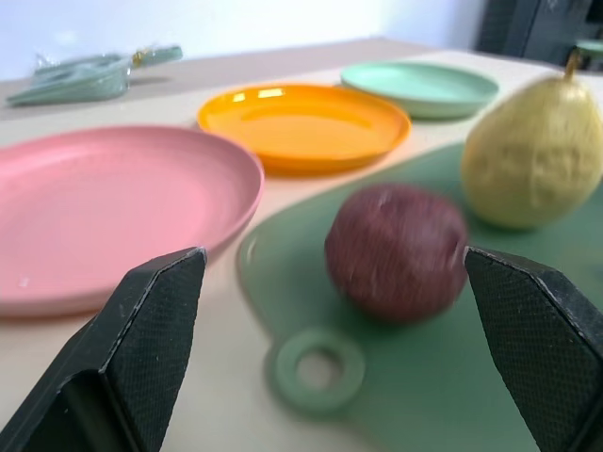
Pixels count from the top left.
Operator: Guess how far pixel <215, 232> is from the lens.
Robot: ~8.4 inches
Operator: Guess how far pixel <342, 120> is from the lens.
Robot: ~15.5 inches
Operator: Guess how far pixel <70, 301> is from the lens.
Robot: ~6.2 inches
